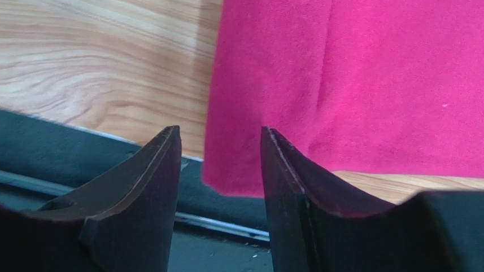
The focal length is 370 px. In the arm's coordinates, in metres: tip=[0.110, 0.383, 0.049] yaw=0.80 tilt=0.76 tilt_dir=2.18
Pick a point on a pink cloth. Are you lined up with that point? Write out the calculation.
Pink cloth: pixel (403, 43)
Going straight down, the gripper lands at: (211, 126)
Gap right in the image ≈ 0.104 m
Gap up in the image ≈ 0.038 m
Image right, in the arm's axes = (cos(yaw), sin(yaw)) = (cos(0.80), sin(0.80)) = (0.697, 0.717)
Image up, in the arm's axes = (-sin(yaw), cos(yaw)) = (-0.717, 0.697)
Move = gap right · image right + gap up · image up = 0.104 · (0.697, 0.717) + 0.038 · (-0.717, 0.697) = (0.045, 0.101) m
Goal = tip + move = (0.110, 0.383) + (0.045, 0.101) = (0.155, 0.484) m
Distance to move = √(0.045² + 0.101²) = 0.111 m
Lined up (within 0.02 m)? 0.111 ≥ 0.02, so no
